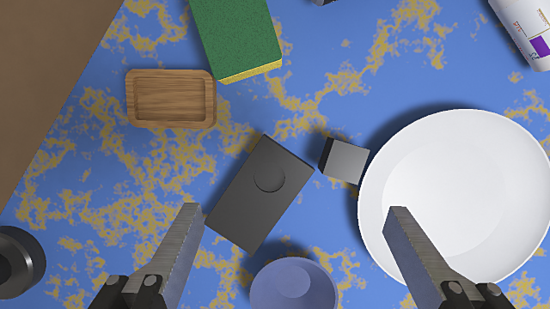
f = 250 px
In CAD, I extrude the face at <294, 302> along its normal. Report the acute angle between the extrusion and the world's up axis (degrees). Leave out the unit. 47
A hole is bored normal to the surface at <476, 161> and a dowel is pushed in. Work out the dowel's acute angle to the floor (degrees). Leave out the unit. 90
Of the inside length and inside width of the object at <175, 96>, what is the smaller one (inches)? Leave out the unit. 1.8
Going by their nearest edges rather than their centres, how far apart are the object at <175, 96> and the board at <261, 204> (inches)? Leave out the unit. 2.1
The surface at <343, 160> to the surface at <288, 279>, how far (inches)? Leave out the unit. 6.6
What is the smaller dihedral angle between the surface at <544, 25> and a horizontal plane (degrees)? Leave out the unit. 39
